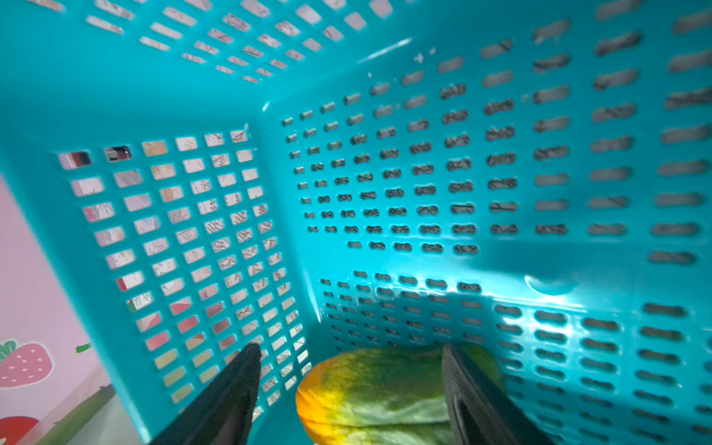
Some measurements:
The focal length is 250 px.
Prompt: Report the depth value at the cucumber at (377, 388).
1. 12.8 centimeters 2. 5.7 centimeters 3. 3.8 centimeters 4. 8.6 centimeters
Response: 1

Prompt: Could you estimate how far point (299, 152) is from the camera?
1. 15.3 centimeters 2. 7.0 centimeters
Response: 1

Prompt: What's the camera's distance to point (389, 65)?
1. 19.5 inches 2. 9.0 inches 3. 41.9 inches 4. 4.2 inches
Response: 4

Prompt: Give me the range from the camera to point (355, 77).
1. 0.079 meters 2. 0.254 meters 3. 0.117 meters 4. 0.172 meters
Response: 3

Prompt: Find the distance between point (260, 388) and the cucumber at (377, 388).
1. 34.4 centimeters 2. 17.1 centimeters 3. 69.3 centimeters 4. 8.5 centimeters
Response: 4

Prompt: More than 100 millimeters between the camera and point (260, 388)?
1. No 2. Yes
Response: 2

